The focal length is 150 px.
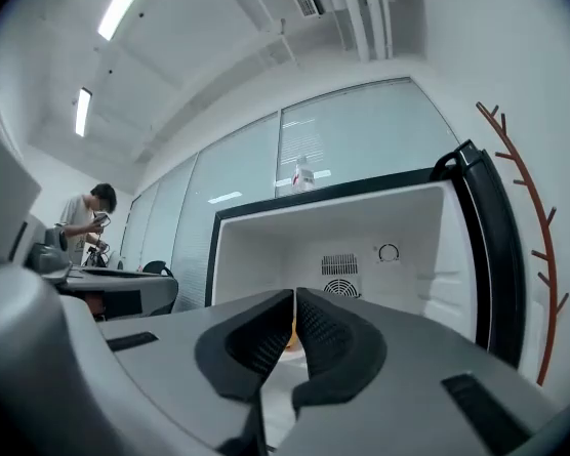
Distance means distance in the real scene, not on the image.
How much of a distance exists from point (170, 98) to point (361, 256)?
3058 millimetres

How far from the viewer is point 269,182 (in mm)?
923

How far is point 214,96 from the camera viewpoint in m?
1.711

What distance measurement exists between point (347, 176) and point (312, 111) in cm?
63.7

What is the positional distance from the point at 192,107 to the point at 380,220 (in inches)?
113.96

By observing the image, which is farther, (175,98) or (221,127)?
(175,98)

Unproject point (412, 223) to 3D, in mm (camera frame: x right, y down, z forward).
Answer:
(222, -3, 221)

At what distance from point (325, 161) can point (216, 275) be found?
0.762 m

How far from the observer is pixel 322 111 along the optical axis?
0.879 meters

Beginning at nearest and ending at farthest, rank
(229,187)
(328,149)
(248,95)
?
(328,149), (229,187), (248,95)

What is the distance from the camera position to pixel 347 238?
353 mm

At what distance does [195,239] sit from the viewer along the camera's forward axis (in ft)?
3.756

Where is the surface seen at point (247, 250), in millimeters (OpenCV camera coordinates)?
(-81, 49, 332)

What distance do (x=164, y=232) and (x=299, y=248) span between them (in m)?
1.684

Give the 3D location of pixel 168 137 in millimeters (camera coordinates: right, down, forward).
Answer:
(-2011, -1468, 2051)

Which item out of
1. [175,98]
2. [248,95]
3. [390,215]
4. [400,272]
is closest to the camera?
[390,215]

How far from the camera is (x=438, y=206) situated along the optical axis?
0.142 metres

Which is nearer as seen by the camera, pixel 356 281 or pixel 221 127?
pixel 356 281

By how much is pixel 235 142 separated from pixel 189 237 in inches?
35.75

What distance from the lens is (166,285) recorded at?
714 mm

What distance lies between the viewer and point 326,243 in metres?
0.385

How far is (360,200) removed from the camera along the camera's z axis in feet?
0.581

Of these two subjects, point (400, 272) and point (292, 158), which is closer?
point (400, 272)
